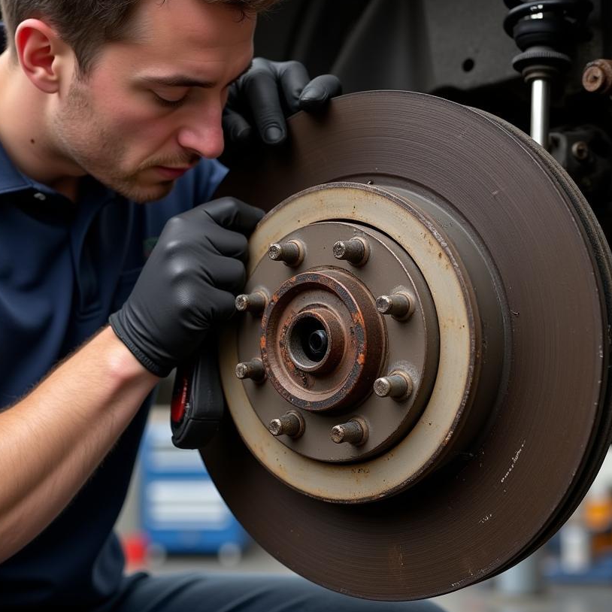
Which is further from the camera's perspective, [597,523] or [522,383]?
[597,523]

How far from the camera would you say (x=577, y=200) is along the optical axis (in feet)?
2.71

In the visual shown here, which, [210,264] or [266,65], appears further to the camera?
[266,65]

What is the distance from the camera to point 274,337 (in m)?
0.92

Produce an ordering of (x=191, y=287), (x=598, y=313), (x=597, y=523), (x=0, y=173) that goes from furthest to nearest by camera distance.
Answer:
(x=597, y=523), (x=0, y=173), (x=191, y=287), (x=598, y=313)

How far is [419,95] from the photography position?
92cm

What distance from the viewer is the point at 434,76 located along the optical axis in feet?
3.96

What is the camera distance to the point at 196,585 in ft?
4.22

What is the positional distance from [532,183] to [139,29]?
45cm

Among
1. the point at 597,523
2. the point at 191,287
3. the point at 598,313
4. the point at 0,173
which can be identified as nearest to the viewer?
the point at 598,313

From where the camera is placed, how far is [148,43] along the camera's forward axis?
3.28 feet

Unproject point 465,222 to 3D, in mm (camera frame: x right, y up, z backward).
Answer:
(148, 78, -886)

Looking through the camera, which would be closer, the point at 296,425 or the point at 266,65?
the point at 296,425

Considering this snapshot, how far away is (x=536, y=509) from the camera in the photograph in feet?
2.67

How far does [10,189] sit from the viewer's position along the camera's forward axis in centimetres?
111

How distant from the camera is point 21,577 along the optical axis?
1.12 metres

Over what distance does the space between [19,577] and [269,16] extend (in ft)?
2.64

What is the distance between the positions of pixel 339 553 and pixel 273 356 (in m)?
0.21

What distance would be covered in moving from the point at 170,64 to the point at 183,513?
14.8 ft

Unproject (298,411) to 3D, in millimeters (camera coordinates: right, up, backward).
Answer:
(-7, -101, -917)

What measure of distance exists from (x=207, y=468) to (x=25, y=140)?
444 mm

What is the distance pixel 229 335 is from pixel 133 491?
5.13 metres

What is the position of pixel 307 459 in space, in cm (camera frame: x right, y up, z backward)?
(0, -15, -92)
